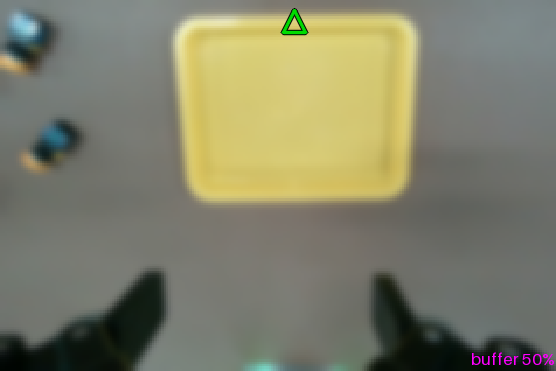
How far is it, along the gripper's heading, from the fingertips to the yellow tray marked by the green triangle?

34.5 centimetres from the fingertips.

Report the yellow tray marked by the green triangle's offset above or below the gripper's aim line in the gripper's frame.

The yellow tray marked by the green triangle is 19.9 centimetres up.

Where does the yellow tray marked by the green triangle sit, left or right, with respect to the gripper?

Right, I think.

